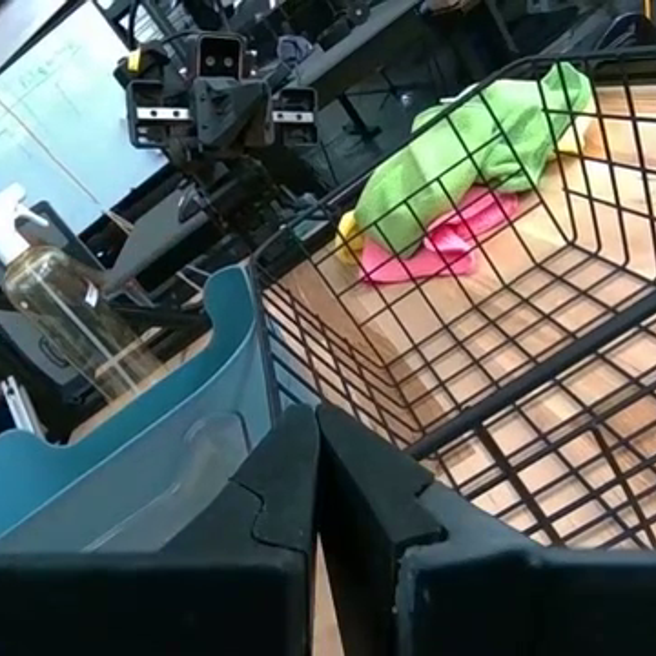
Operator: In the direction the fingers point, how far is the pink towel located at (445,257) ahead of the jaws in inches? Answer in a sentence.
Robot: Ignoring sideways offset, the pink towel located at (445,257) is ahead of the fingertips along the gripper's axis by 15.4 inches.
Operator: Would the hand remain short of the green towel located at (405,199) following a 9.3 inches forward move along its axis? Return a boolean.
Robot: true
Operator: Is the pink towel located at (445,257) on the gripper's right or left side? Answer in a sentence.
Robot: To line up with the pink towel located at (445,257), the gripper must shift right.
Operator: What's the horizontal offset of the green towel located at (405,199) from the tool tip in this view in inches? Answer in a sentence.
Robot: Seen from the wrist camera, the green towel located at (405,199) is offset from the fingertips by 4.4 inches to the right.
